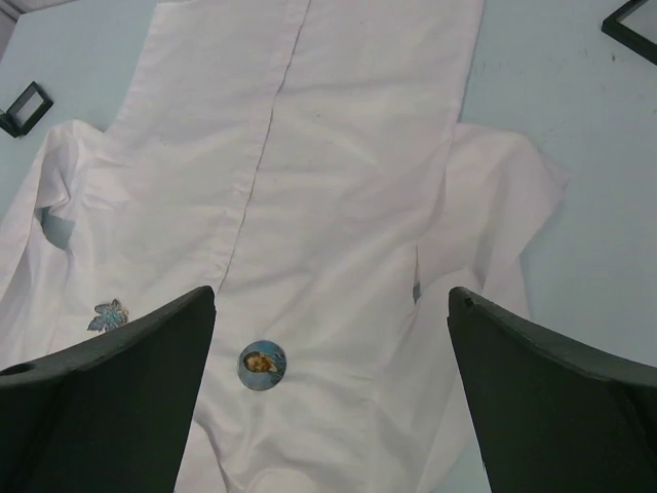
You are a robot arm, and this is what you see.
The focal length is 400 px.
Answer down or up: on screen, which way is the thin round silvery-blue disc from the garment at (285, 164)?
down
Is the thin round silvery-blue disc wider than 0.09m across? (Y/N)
N
